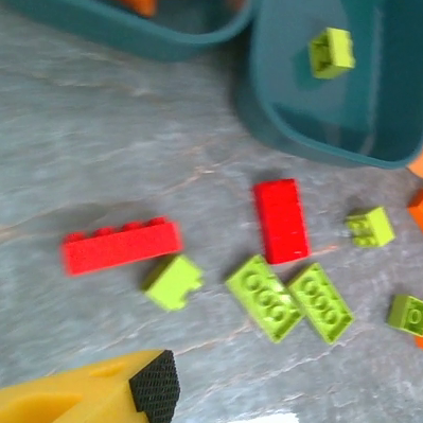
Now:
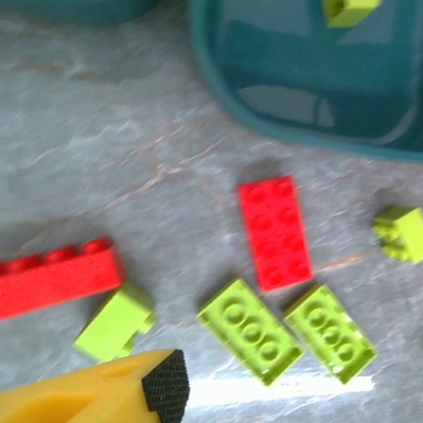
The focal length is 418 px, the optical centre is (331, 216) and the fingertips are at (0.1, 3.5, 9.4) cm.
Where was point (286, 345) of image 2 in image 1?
[289, 309]
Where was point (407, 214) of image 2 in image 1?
[374, 210]
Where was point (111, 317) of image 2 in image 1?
[174, 274]
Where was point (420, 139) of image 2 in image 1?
[381, 154]
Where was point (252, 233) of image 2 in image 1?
[266, 221]
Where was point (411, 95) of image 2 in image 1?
[370, 128]
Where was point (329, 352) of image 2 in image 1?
[319, 317]
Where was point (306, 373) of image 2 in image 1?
[301, 337]
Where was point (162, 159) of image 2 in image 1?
[200, 163]
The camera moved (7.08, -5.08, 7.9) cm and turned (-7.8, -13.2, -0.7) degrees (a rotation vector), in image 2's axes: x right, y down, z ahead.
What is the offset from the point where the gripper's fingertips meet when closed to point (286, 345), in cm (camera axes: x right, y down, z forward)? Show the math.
In image 1: (289, 309)
Lens distortion: small
Corrected for the turn = (289, 309) rotated by (7.8, 13.2, 0.7) degrees = (385, 251)
Disparity in x = 385 - 286 = 99 px
Pixels from centre = 385 - 331 = 54 px
Depth = (focal length * move right - pixels from centre * move ahead) / disparity = (418 * 7.08 - 54 * 7.9) / 99 = (2959.44 - 426.6) / 99 = 2532.84 / 99 = 25.6 cm
Right of the camera = (x - centre x) * depth / focal length = (286 - 331) * 25.6 / 418 = -2.8 cm
Down from the camera = (y - centre y) * depth / focal length = (345 - 216) * 25.6 / 418 = 7.9 cm
Offset = (right, down, depth) - fingertips = (-2.8, 7.9, 25.6) - (0.1, 3.5, 9.4) = (-2.9, 4.4, 16.2) cm
Is that point where the fingertips would close? no
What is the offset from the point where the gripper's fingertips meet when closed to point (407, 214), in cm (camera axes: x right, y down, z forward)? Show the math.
In image 1: (374, 210)
Lens distortion: small
Corrected for the turn = (374, 210) rotated by (7.8, 13.2, 0.7) degrees = (477, 152)
Disparity in x = 477 - 407 = 70 px
Pixels from centre = 477 - 331 = 146 px
Depth = (focal length * move right - pixels from centre * move ahead) / disparity = (418 * 7.08 - 146 * 7.9) / 70 = (2959.44 - 1153.4) / 70 = 1806.04 / 70 = 25.8 cm
Right of the camera = (x - centre x) * depth / focal length = (407 - 331) * 25.8 / 418 = 4.7 cm
Down from the camera = (y - centre y) * depth / focal length = (214 - 216) * 25.8 / 418 = -0.1 cm
Offset = (right, down, depth) - fingertips = (4.7, -0.1, 25.8) - (0.1, 3.5, 9.4) = (4.6, -3.6, 16.4) cm
Is that point where the fingertips would close? no
